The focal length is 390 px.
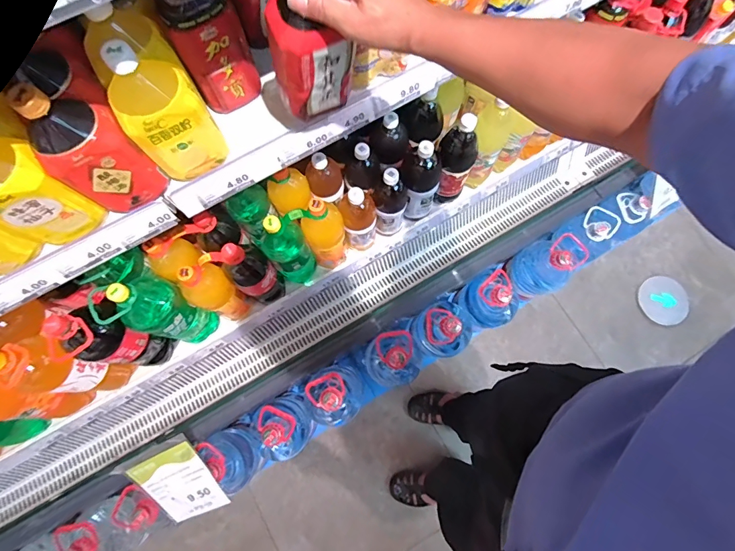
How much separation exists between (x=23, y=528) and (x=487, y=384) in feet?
4.090

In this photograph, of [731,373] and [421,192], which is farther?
[421,192]

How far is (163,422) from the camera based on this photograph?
3.150 ft

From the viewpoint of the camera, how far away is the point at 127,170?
48.7cm

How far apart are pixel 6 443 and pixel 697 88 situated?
46.62 inches

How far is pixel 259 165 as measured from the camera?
60.3cm

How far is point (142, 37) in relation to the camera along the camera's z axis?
0.452 meters

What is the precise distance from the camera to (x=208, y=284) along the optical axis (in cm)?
72.0

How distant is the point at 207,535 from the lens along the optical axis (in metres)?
1.137

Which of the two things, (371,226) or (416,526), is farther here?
(416,526)

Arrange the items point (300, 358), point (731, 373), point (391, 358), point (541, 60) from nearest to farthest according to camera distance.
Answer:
1. point (731, 373)
2. point (541, 60)
3. point (391, 358)
4. point (300, 358)

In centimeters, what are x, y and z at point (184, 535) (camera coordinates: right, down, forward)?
(-53.3, 75.5, 111.9)

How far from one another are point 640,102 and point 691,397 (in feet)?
0.741

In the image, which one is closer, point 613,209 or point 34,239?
point 34,239

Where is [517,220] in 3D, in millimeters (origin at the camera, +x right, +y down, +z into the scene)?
(444, -164, 1142)

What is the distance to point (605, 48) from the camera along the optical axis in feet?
1.000

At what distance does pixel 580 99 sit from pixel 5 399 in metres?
0.962

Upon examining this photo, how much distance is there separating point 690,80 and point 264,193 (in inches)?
27.67

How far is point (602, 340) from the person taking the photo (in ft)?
4.368

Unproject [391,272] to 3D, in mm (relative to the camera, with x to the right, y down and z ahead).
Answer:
(67, -8, 1053)

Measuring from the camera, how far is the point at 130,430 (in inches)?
37.18

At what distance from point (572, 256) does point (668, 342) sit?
62.1 centimetres

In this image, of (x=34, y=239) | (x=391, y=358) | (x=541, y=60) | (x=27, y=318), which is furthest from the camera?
(x=391, y=358)
